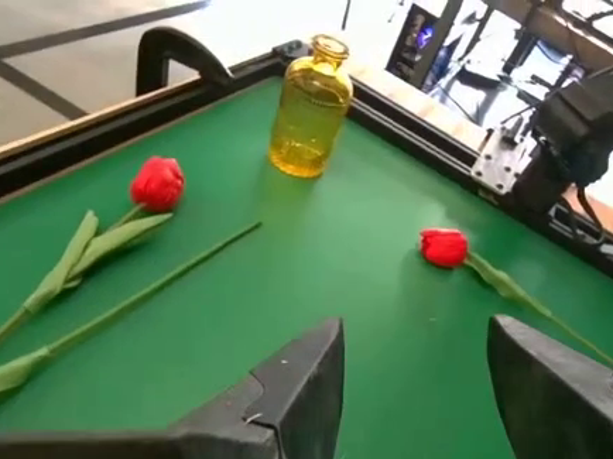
If you cut the picture in two and binned the half with the leaf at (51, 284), which half, right or left, did you bin?
Answer: Left
If the robot shifts sideways to the camera's left, does it go away from or toward the leaf?
Answer: Toward
